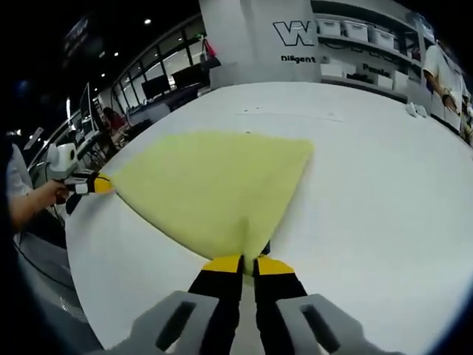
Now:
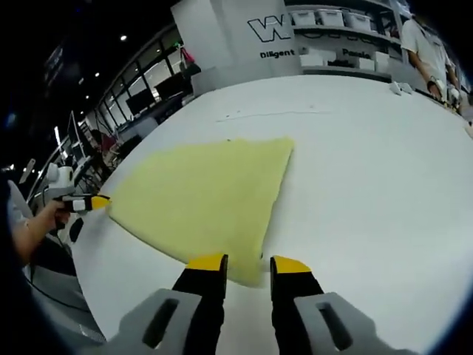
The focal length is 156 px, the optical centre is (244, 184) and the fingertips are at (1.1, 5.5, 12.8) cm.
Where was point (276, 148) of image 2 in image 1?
[295, 147]
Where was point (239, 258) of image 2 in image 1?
[246, 252]
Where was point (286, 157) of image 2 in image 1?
[305, 158]
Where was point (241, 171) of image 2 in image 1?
[259, 164]
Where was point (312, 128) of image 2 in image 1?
[330, 134]
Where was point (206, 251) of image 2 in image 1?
[214, 239]
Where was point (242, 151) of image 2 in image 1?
[260, 144]
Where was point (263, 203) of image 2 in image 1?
[277, 200]
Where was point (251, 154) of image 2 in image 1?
[270, 149]
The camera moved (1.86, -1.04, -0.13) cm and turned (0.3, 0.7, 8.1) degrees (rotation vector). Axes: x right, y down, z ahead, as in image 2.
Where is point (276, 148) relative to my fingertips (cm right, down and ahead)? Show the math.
Match in image 1: (295, 147)
Lens distortion: too large to triangulate
Depth ≈ 23.2 cm
Right of the camera ≈ 4.8 cm
Down from the camera ≈ -5.6 cm
From the fingertips = (right, down, depth) - fingertips = (4.8, -5.6, 23.2) - (1.1, 5.5, 12.8) = (3.7, -11.1, 10.4) cm
Would closing now pinch that exact spot? no
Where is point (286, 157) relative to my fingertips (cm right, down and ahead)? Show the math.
Match in image 1: (305, 158)
Lens distortion: too large to triangulate
Depth ≈ 20.7 cm
Right of the camera ≈ 5.7 cm
Down from the camera ≈ -3.8 cm
From the fingertips = (right, down, depth) - fingertips = (5.7, -3.8, 20.7) - (1.1, 5.5, 12.8) = (4.6, -9.3, 7.9) cm
Would closing now pinch that exact spot? no
